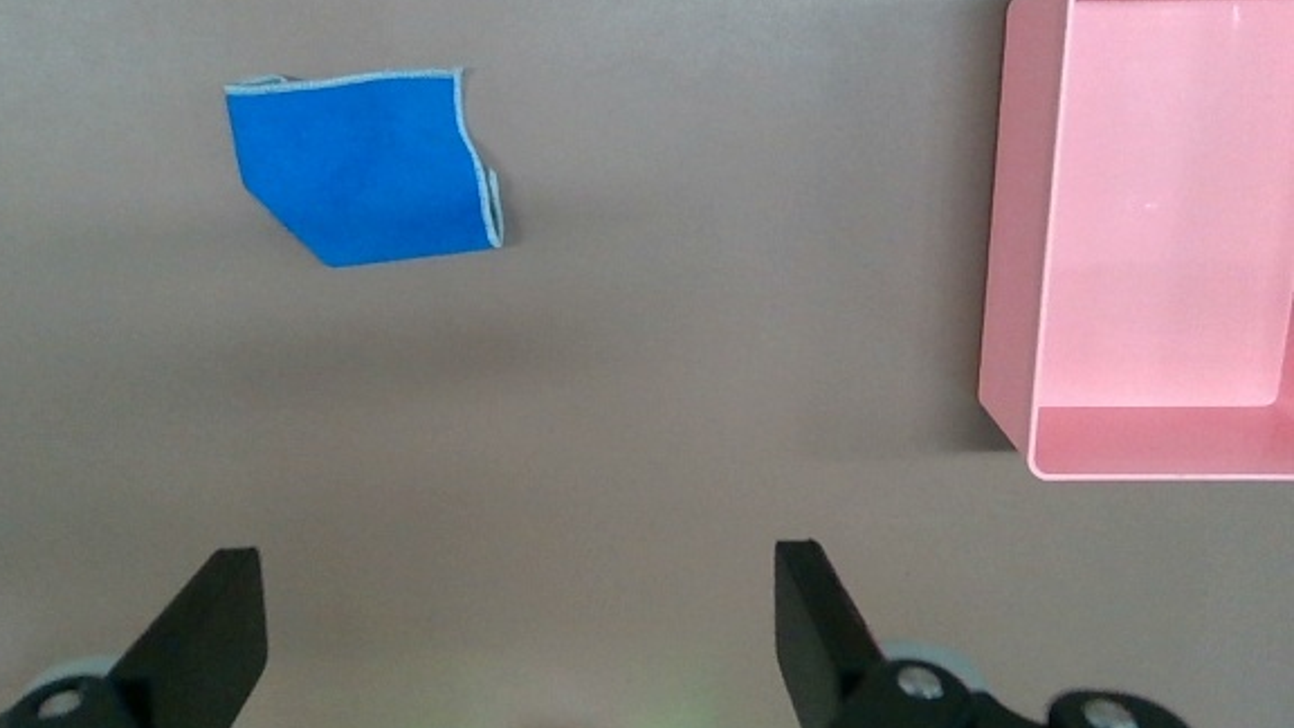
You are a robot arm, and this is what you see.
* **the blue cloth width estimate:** 6.6 inches.
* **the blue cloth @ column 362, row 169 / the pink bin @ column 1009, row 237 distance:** 17.6 inches.
